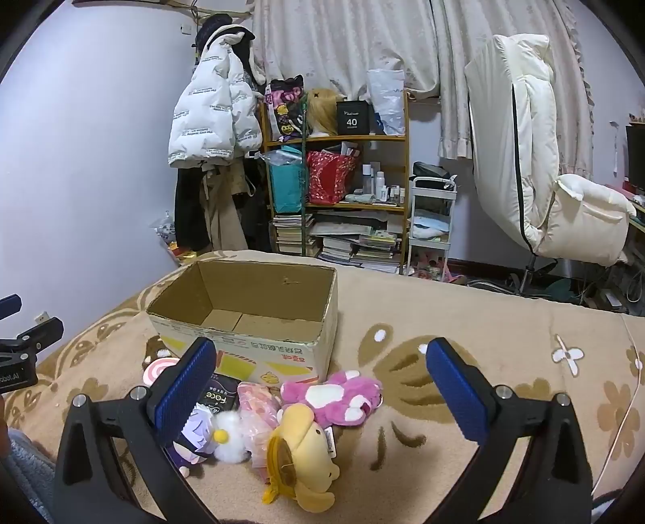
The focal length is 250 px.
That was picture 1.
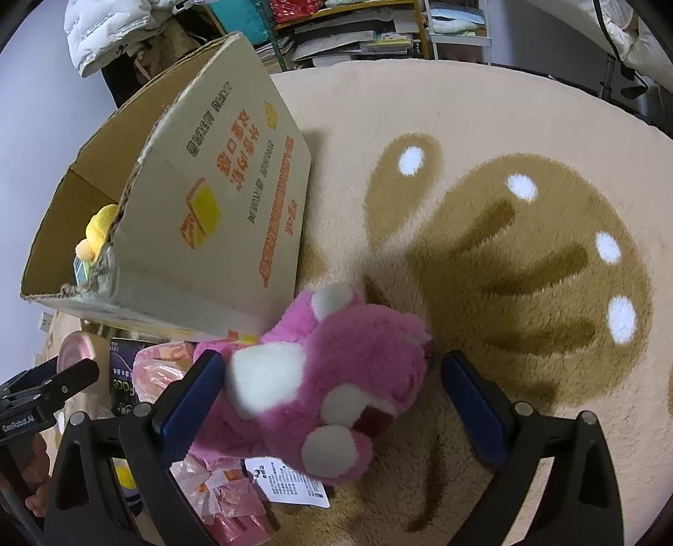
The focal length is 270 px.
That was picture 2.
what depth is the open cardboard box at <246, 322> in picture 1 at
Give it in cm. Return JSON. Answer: {"estimate_cm": 41.9}
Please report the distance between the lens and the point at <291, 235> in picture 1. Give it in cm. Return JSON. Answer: {"estimate_cm": 127.1}
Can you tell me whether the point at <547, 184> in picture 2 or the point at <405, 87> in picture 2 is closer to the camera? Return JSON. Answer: {"estimate": "point at <547, 184> in picture 2"}
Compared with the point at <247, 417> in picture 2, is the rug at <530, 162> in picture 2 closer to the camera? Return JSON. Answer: {"estimate": false}
